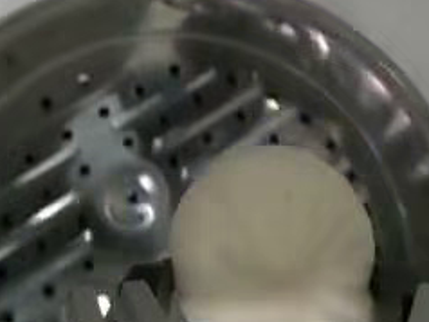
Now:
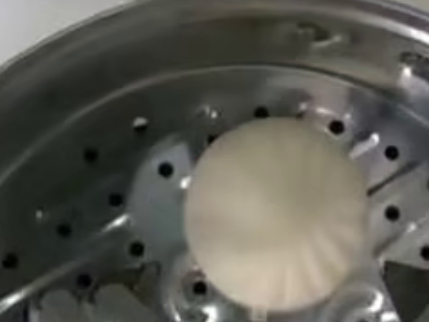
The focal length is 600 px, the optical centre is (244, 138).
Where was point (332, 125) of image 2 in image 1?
[228, 76]
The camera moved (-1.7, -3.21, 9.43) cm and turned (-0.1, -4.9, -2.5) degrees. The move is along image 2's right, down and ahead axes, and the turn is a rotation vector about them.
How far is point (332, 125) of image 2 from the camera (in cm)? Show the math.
Match in image 1: (228, 76)
Lens distortion: small
Corrected for the turn = (228, 76) rotated by (0.1, 4.9, 2.5) degrees = (282, 75)
Disparity in x = 282 − 332 = -50 px
Pixels from centre = 282 − 244 = 38 px
Depth = (focal length × move right − pixels from centre × move ahead) / disparity = (600 × (-1.7) − 38 × 9.43) / (-50) = (-1020 − 358.34) / (-50) = -1378.34 / (-50) = 27.6 cm
